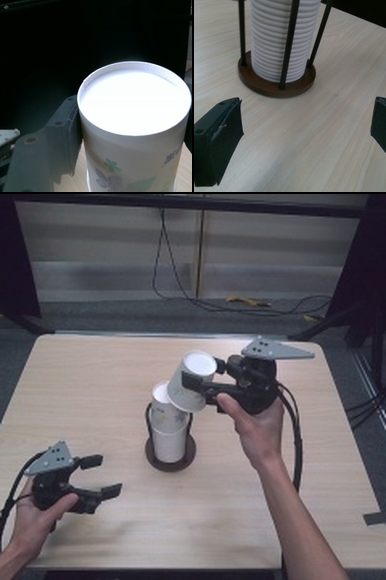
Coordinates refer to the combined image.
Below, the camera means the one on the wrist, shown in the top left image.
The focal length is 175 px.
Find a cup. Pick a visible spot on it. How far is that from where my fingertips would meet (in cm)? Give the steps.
Where the fingertips would meet: at (129, 105), depth ≈ 11.2 cm
Cup: at (132, 132), depth ≈ 6.9 cm
Ahead = object depth - fingertip depth = 6.9 - 11.2 = -4.3 cm
Right of the fingertips ≈ -0.2 cm
Down from the fingertips ≈ 0.8 cm
Total distance = sqrt(ahead^2 + right^2 + down^2) = sqrt((-4.3)^2 + (-0.2)^2 + 0.8^2) = 4.4 cm
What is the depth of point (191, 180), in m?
0.315
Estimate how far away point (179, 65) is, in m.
1.437
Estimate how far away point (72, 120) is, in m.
0.077
